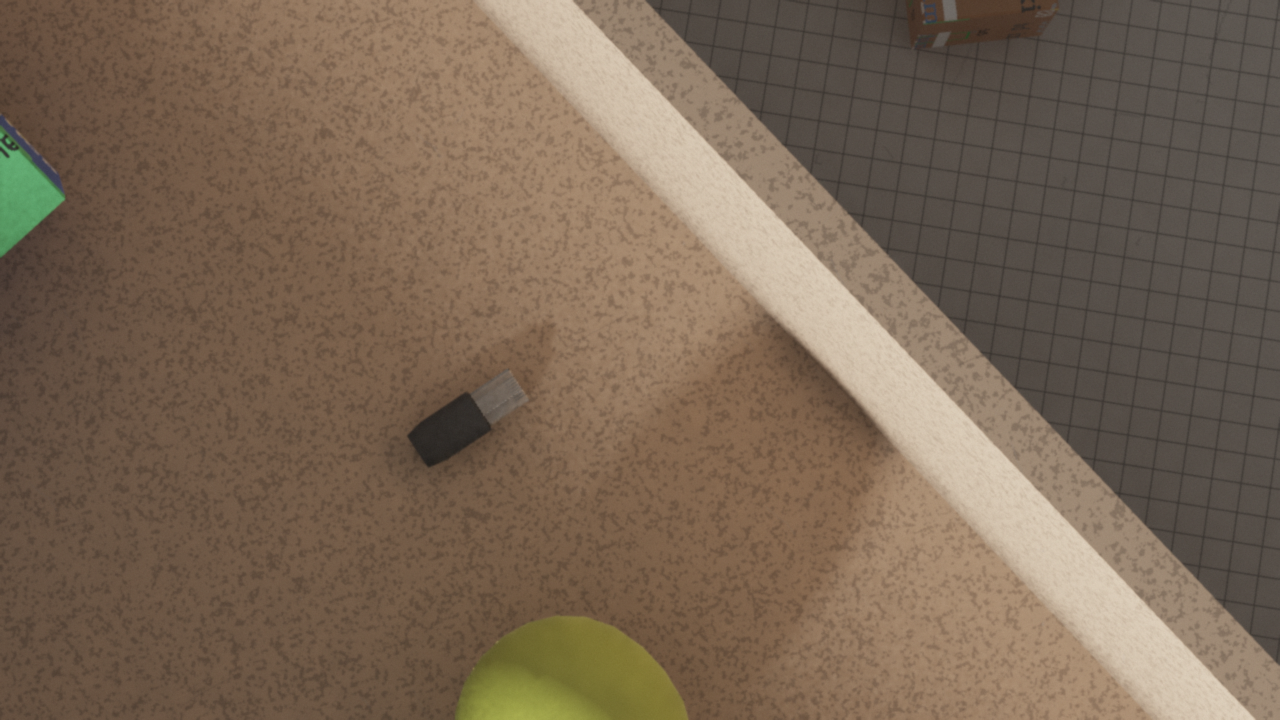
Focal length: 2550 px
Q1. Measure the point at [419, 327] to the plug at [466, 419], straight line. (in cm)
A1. 3.7 cm.

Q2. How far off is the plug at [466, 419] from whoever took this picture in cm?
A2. 80.7 cm.

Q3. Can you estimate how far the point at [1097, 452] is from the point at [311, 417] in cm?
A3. 25.3 cm.

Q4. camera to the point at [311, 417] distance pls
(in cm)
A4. 82.0 cm.

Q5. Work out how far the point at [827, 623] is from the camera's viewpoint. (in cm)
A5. 81.2 cm.

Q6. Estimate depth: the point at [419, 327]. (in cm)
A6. 82.3 cm.

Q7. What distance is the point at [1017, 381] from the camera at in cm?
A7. 82.3 cm.

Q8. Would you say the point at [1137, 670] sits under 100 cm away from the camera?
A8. Yes.

